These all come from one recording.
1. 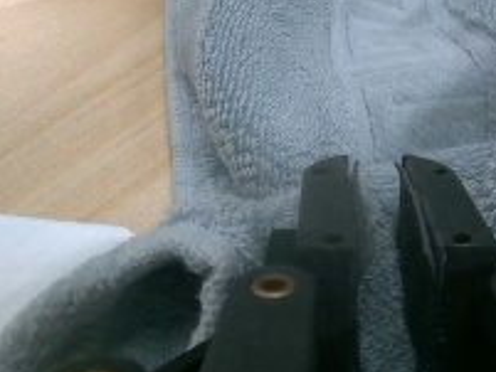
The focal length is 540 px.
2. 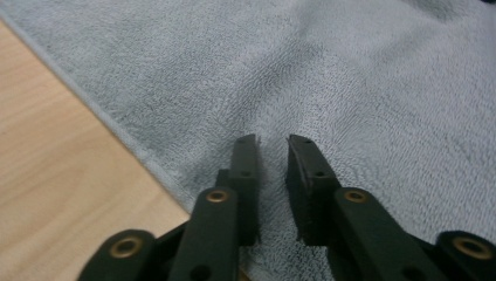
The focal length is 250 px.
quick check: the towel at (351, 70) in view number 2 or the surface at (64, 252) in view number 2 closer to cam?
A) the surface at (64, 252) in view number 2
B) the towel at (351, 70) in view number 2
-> A)
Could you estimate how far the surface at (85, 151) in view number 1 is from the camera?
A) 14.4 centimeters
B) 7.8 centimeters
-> A)
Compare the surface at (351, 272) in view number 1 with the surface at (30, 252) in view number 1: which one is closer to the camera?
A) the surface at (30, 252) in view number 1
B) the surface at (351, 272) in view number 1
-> B)
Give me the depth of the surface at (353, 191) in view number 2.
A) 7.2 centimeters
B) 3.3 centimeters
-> A)
